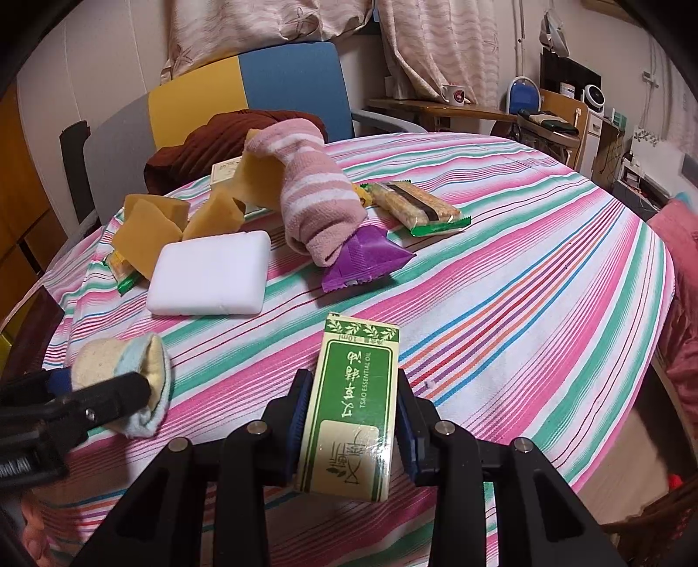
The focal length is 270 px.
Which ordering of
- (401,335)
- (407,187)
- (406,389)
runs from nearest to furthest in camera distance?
(406,389)
(401,335)
(407,187)

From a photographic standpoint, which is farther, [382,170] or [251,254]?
[382,170]

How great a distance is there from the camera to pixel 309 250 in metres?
0.16

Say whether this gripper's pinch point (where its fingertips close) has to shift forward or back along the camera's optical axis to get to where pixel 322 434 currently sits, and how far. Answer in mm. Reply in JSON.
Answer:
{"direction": "back", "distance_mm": 53}

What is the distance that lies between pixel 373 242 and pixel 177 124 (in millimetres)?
1005

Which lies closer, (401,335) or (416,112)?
(401,335)

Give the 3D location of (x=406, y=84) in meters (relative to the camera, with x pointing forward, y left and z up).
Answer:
(0.859, -0.259, 0.970)

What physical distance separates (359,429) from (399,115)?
118.7 cm

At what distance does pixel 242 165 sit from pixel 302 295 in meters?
0.12

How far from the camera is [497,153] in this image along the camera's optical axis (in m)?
0.39

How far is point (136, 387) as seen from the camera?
0.10 m

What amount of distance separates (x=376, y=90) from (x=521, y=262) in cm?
133.9

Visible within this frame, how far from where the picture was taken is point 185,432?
0.381ft

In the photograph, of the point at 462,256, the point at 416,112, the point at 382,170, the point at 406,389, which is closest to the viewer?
the point at 406,389

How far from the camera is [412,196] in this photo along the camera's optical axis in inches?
8.75

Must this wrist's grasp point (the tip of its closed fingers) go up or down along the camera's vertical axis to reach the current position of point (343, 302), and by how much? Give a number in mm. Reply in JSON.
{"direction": "up", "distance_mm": 39}

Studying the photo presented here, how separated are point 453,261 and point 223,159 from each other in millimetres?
587

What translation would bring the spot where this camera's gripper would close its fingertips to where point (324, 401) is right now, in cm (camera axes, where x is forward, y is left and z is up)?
(-4.6, 0.8, 0.6)

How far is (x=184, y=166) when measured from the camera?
51.4 centimetres

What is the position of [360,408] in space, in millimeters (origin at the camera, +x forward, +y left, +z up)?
(81, -4, -33)

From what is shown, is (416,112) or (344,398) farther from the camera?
(416,112)

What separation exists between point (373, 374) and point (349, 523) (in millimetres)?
68

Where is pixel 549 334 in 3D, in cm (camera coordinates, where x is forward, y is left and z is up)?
(13.1, -12.6, -1.8)

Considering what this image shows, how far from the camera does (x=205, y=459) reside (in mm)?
61

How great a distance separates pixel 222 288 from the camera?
15.9 centimetres

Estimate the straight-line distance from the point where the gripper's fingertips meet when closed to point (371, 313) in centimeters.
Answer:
4.6

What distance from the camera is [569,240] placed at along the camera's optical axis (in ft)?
0.66
